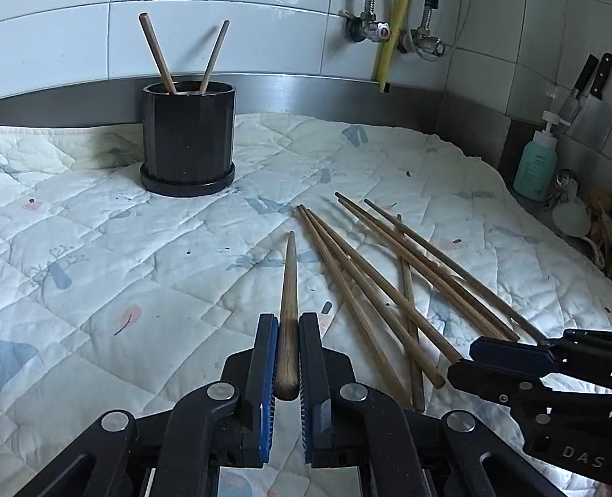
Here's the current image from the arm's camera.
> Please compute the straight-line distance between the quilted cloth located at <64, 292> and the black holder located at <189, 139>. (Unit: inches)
9 inches
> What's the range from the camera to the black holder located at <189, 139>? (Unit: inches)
15 inches
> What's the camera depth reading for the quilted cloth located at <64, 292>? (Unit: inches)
9 inches
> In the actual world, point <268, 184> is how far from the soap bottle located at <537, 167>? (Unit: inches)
21 inches
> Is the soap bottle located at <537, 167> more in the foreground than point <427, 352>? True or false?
false
